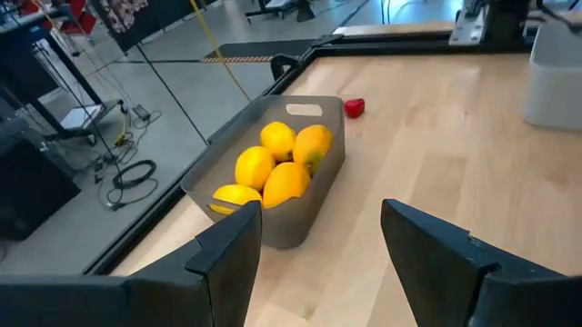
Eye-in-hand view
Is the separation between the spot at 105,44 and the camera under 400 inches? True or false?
true
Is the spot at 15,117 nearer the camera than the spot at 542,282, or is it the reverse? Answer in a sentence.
It looks like the spot at 542,282 is nearer.
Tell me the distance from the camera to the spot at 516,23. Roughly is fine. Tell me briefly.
Somewhere near 19 inches.
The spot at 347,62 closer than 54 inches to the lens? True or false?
true
